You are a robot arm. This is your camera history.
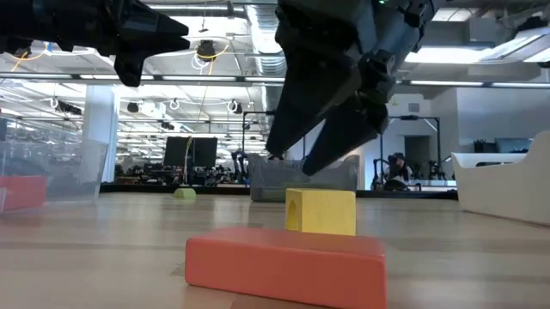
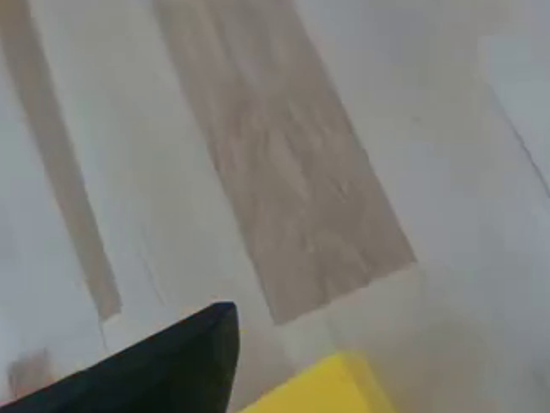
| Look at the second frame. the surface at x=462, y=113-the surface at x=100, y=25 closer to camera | The surface at x=462, y=113. |
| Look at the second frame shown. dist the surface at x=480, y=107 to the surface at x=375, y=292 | 64 millimetres. |
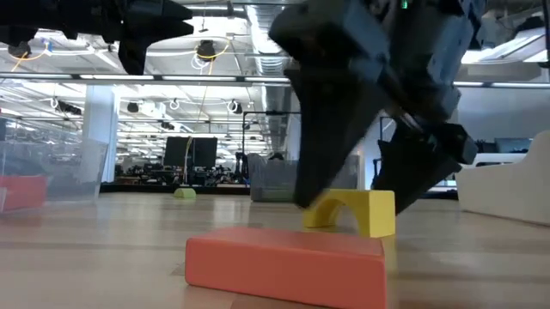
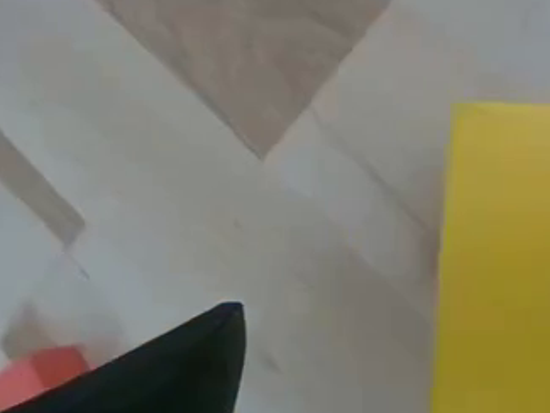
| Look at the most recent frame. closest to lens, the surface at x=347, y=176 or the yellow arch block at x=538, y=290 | The yellow arch block at x=538, y=290. |
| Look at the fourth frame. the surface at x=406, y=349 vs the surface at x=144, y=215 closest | The surface at x=406, y=349. |
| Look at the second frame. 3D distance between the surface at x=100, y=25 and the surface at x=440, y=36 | 122 millimetres. |
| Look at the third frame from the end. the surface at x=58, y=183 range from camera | 202 millimetres. |
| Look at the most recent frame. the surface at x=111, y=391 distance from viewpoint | 72 millimetres. |
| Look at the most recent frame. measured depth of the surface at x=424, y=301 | 113 millimetres. |
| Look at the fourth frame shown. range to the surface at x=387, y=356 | 116 millimetres. |
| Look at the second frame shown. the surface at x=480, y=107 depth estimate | 158 millimetres. |
